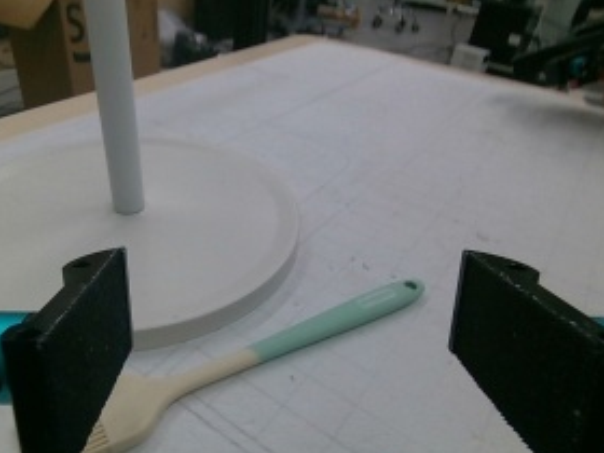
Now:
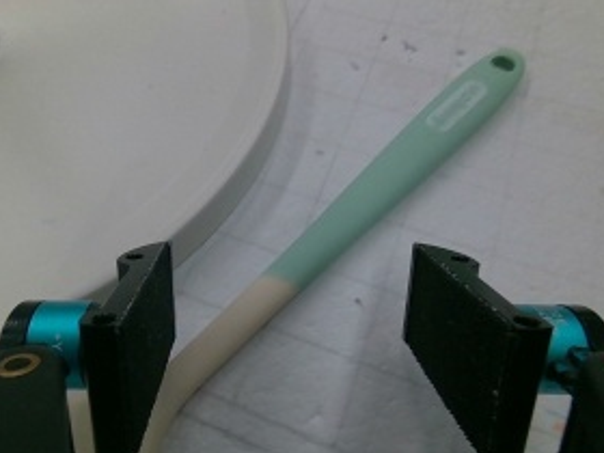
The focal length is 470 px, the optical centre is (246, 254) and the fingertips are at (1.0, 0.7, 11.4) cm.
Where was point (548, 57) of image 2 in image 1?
[443, 290]
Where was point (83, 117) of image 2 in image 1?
[175, 253]
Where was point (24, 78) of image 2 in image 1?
[151, 227]
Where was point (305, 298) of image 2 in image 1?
[263, 367]
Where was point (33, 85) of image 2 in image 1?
[155, 231]
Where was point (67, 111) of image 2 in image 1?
[168, 248]
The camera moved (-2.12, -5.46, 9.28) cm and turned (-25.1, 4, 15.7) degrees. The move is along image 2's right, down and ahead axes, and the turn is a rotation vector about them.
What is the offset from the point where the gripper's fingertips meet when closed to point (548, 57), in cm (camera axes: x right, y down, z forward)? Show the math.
Match in image 1: (443, 290)
Lens distortion: small
Without the rotation = (443, 290) rotated by (25.1, -4, -15.7) degrees = (394, 25)
Shift in x = 394 − 548 = -154 px
Pixels from centre = 394 − 246 = 148 px
Depth = (focal length × move right − pixels from centre × move ahead) ÷ shift = (470 × (-2.12) − 148 × 9.28) ÷ (-154) = (-996.4 − 1373.44) ÷ (-154) = -2369.84 ÷ (-154) = 15.4 cm
Right of the camera ≈ 10.0 cm
Down from the camera ≈ -6.6 cm
From the fingertips = (right, down, depth) − fingertips = (10.0, -6.6, 15.4) − (1.0, 0.7, 11.4) = (9.0, -7.3, 4.0) cm
Is that point where the fingertips would close? no
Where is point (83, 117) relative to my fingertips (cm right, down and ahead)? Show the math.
Match in image 1: (175, 253)
Lens distortion: small
Without the rotation = (175, 253) rotated by (25.1, -4, -15.7) degrees = (105, 62)
Shift in y = 62 − 117 = -55 px
Pixels from centre = 62 − 254 = -192 px
Depth = (focal length × move down − pixels from centre × move ahead) ÷ shift = (470 × (-5.46) − (-192) × 9.28) ÷ (-55) = (-2566.2 − (-1781.76)) ÷ (-55) = -784.44 ÷ (-55) = 14.3 cm
Right of the camera = (x − centre x) × depth ÷ focal length = (83 − 246) × 14.3 ÷ 470 = -5.0 cm
Down from the camera = (y − centre y) × depth ÷ focal length = (117 − 254) × 14.3 ÷ 470 = -4.2 cm
From the fingertips = (right, down, depth) − fingertips = (-5.0, -4.2, 14.3) − (1.0, 0.7, 11.4) = (-6.0, -4.9, 2.9) cm
Is that point where the fingertips would close? no
